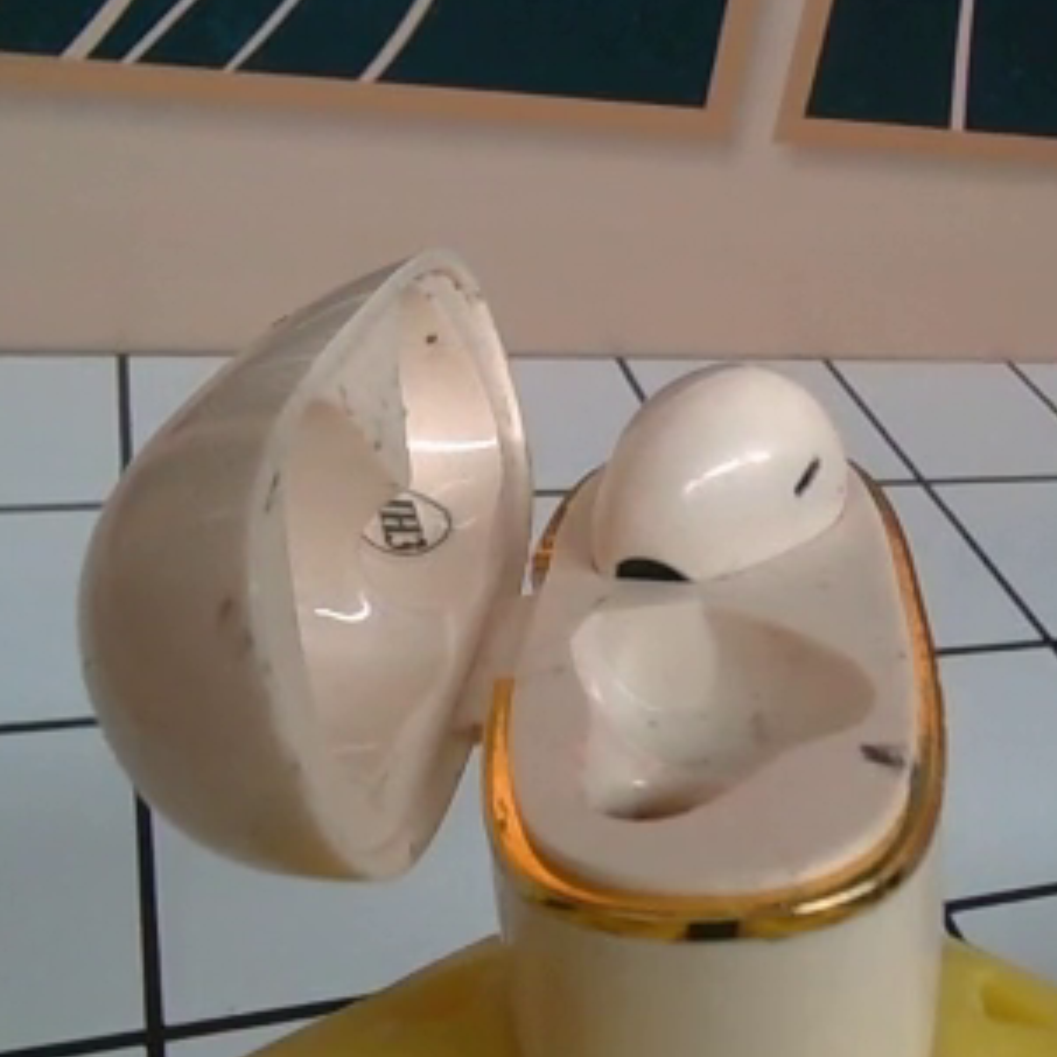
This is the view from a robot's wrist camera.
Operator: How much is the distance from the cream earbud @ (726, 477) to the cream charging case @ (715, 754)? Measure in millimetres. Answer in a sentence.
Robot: The distance separating the cream earbud @ (726, 477) and the cream charging case @ (715, 754) is roughly 17 millimetres.
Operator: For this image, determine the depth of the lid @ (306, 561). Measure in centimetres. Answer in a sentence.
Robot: Along the camera's viewing axis, the lid @ (306, 561) is 8.4 centimetres out.
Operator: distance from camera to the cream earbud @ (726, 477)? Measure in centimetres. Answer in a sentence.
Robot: The estimated depth of the cream earbud @ (726, 477) from the camera is 8.3 centimetres.
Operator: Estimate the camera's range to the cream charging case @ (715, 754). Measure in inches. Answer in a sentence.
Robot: The range from the camera to the cream charging case @ (715, 754) is 3.0 inches.
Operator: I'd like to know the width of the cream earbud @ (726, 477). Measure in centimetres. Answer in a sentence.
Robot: From the image, the width of the cream earbud @ (726, 477) is estimated at 1.5 centimetres.
